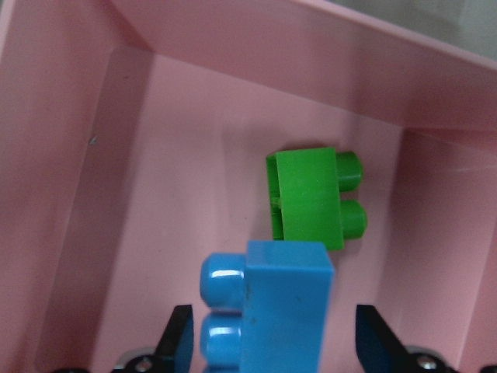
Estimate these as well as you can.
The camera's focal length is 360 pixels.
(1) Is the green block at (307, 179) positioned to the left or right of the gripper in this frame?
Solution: right
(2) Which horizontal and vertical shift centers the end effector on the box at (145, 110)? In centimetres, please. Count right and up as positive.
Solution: [-8.3, 9.9]
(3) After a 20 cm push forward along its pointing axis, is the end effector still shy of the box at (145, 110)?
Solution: No
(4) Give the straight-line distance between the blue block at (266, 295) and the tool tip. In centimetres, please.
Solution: 2.1
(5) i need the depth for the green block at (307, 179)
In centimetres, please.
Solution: 22.3
